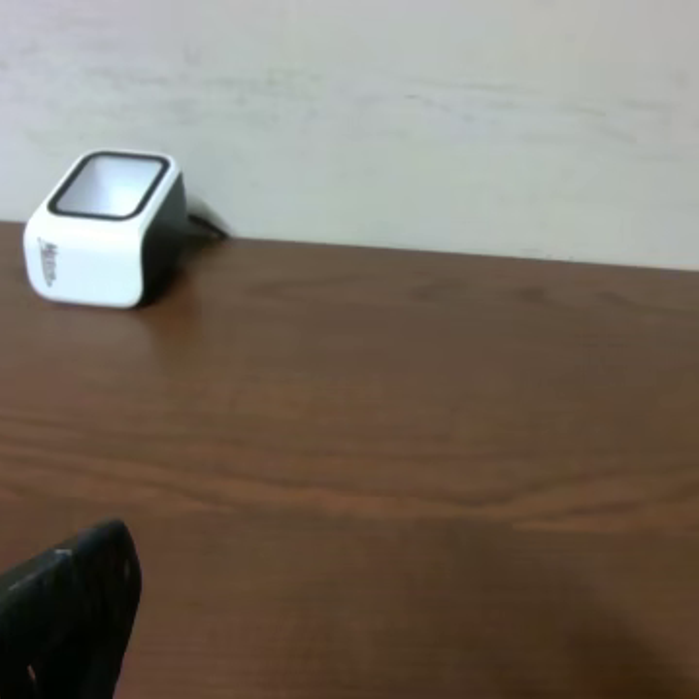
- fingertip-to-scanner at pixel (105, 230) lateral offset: 24.1 centimetres left
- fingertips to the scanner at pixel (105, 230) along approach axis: 36.1 centimetres
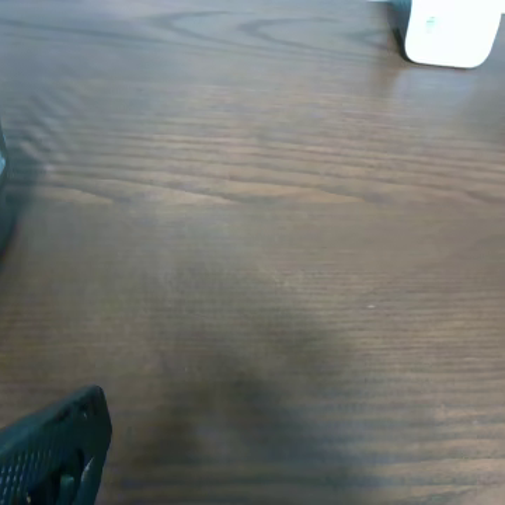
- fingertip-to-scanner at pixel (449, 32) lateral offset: 11.9 centimetres right
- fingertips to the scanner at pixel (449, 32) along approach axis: 40.2 centimetres
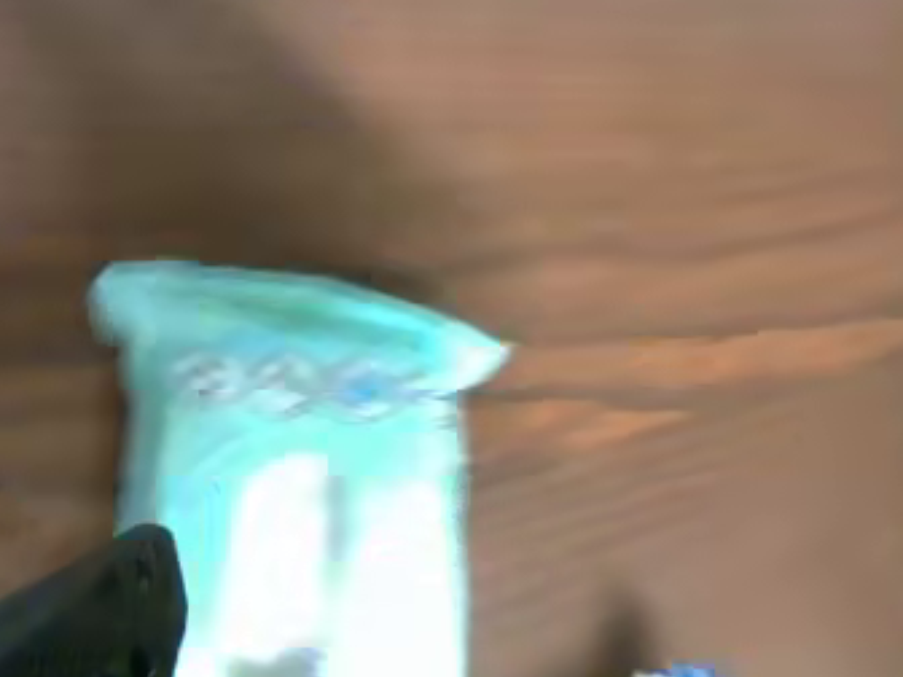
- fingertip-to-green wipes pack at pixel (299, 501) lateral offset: 4.4 centimetres left
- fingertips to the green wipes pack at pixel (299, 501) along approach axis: 5.1 centimetres
